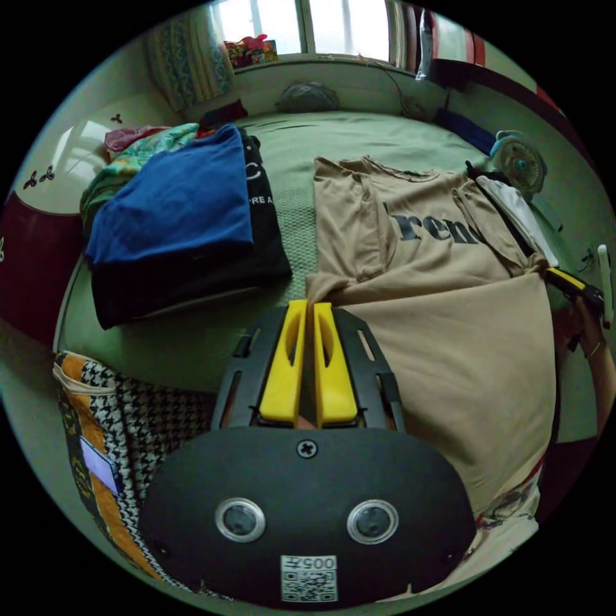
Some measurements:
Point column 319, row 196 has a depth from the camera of 37.7 centimeters.
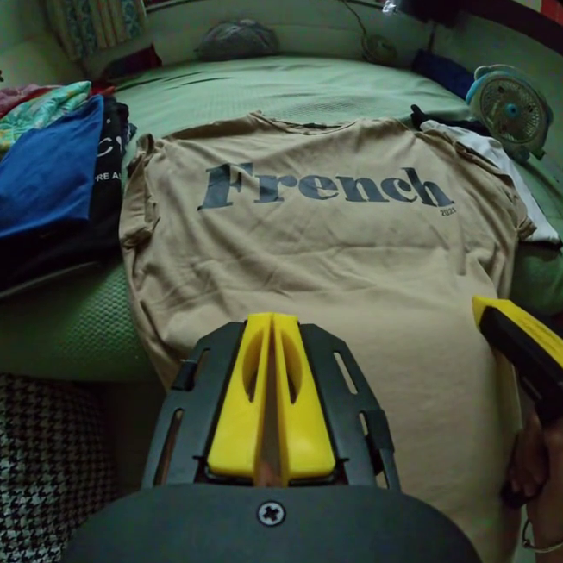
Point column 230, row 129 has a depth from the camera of 54.9 centimeters.
